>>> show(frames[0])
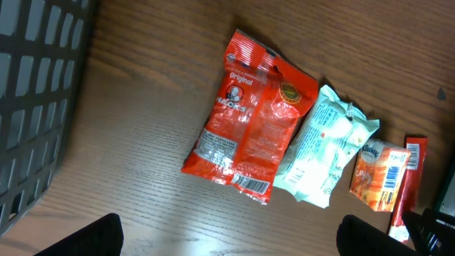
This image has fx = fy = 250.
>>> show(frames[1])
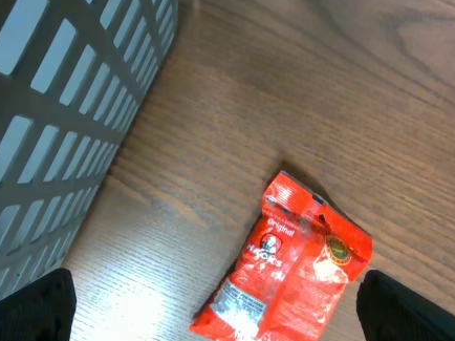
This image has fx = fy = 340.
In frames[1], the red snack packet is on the right.
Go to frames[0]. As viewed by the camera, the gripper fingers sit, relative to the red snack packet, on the left.
